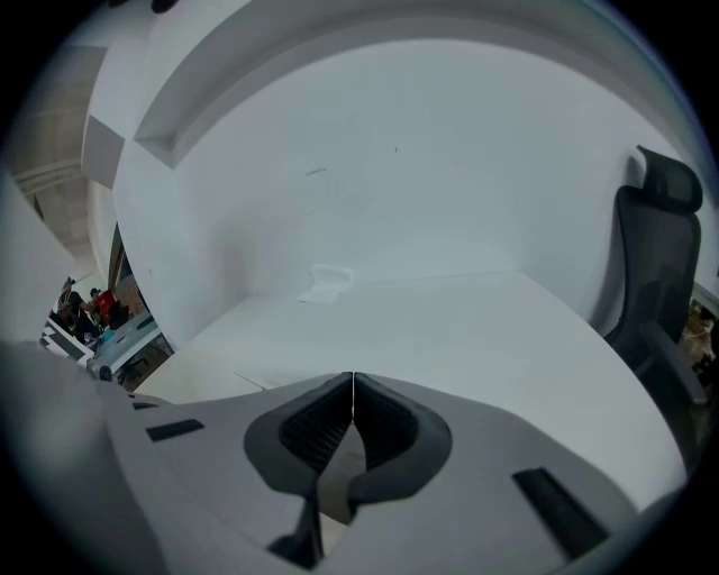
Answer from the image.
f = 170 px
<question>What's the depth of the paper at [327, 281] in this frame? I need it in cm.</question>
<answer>Somewhere near 43.0 cm.</answer>
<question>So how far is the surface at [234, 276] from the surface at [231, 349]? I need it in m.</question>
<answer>About 0.331 m.</answer>
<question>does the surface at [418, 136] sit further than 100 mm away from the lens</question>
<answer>Yes</answer>
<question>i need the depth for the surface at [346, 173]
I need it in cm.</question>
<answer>About 31.5 cm.</answer>
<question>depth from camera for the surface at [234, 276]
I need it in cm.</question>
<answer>Estimated at 50.0 cm.</answer>
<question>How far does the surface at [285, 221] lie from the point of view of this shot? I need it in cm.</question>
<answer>That's 38.6 cm.</answer>
